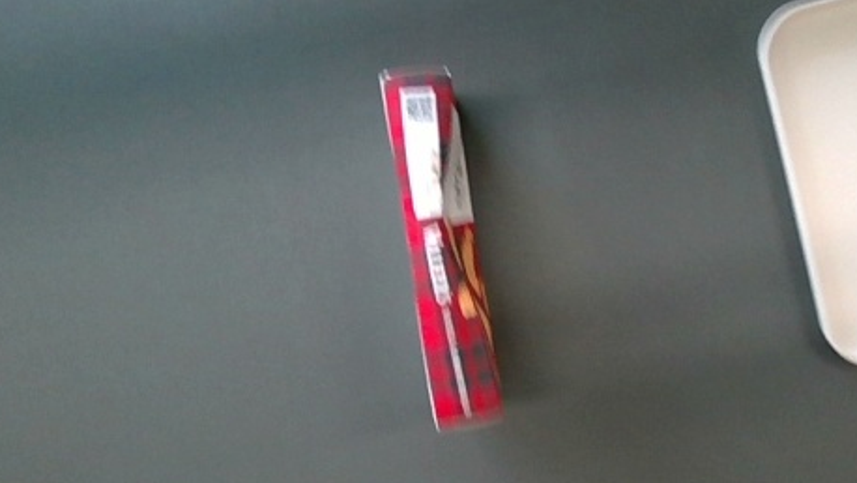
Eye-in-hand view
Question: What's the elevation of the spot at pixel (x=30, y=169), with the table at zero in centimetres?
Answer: 0.0 cm

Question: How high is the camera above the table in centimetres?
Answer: 53.0 cm

